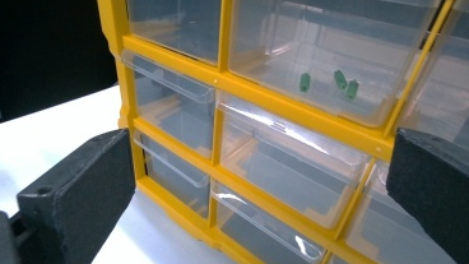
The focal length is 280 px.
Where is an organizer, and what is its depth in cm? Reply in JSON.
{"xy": [329, 27], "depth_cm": 15.4}
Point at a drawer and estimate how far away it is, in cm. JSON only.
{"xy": [166, 87], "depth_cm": 26.3}
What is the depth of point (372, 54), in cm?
14.6
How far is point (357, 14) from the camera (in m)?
0.142
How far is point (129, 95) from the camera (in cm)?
29.9
